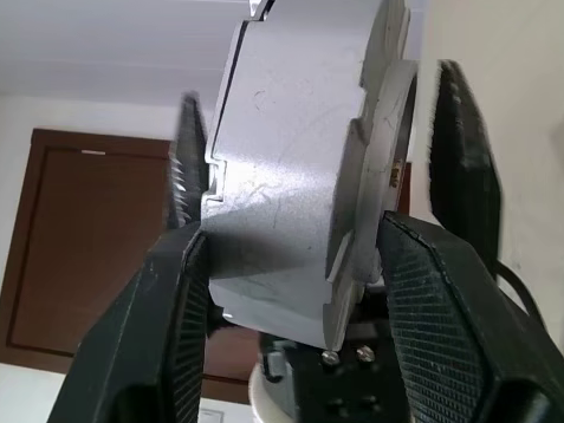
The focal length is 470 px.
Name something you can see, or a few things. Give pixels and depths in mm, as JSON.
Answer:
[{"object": "lid", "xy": [390, 75], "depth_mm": 112}, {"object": "grey motor housing", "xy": [286, 131], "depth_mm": 93}]

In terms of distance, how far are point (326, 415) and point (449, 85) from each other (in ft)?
0.322

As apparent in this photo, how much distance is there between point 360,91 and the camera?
9.2cm

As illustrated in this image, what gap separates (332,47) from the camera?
0.314 ft

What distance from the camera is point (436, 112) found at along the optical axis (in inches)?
5.41

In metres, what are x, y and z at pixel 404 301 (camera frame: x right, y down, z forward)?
(0.023, 0.017, 0.090)

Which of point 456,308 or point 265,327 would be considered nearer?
point 456,308

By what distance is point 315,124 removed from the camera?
9.2cm

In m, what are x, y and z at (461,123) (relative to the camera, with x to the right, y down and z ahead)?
(0.047, -0.023, 0.126)

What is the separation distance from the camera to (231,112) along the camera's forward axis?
0.319ft

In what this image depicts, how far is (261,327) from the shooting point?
111 mm

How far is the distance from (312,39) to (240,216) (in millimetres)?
40

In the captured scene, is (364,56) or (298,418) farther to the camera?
(298,418)

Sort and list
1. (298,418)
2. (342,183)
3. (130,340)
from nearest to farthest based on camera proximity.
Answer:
(130,340)
(342,183)
(298,418)

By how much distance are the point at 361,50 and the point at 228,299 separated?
2.41 inches

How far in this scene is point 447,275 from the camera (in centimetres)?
7.3

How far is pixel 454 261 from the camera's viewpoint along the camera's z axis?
7.7 cm

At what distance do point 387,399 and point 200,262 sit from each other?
0.079 m
